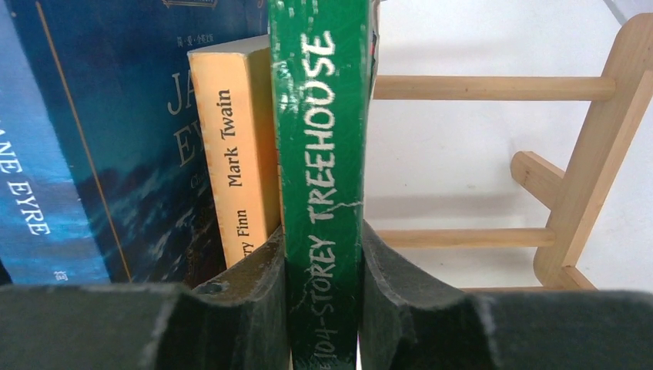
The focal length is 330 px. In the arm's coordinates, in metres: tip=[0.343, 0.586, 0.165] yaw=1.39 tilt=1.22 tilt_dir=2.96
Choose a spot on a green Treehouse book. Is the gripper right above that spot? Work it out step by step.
Green Treehouse book: at (319, 154)
Where the gripper would land: (325, 222)
Error right in the image ≈ -0.002 m
Error up in the image ≈ 0.003 m
Image right, in the arm's axes = (cos(yaw), sin(yaw)) = (cos(1.39), sin(1.39)) = (0.180, 0.984)
Image up, in the arm's axes = (-sin(yaw), cos(yaw)) = (-0.984, 0.180)
Move = error right * image right + error up * image up = -0.002 * (0.180, 0.984) + 0.003 * (-0.984, 0.180) = (-0.003, -0.001) m
New position = tip + move = (0.343, 0.586) + (-0.003, -0.001) = (0.340, 0.585) m
Length of the move = sqrt((-0.003)^2 + (-0.001)^2) = 0.003 m
Lined up (within 0.02 m)? 0.003 < 0.02, so yes
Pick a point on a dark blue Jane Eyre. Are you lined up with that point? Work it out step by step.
Dark blue Jane Eyre: at (115, 116)
Where the gripper would land: (325, 222)
Error right in the image ≈ -0.055 m
Error up in the image ≈ 0.013 m
Image right, in the arm's axes = (cos(yaw), sin(yaw)) = (cos(1.39), sin(1.39)) = (0.180, 0.984)
Image up, in the arm's axes = (-sin(yaw), cos(yaw)) = (-0.984, 0.180)
Move = error right * image right + error up * image up = -0.055 * (0.180, 0.984) + 0.013 * (-0.984, 0.180) = (-0.023, -0.052) m
New position = tip + move = (0.343, 0.586) + (-0.023, -0.052) = (0.320, 0.534) m
Length of the move = sqrt((-0.023)^2 + (-0.052)^2) = 0.057 m
Lined up (within 0.02 m)? 0.057 >= 0.02, so no
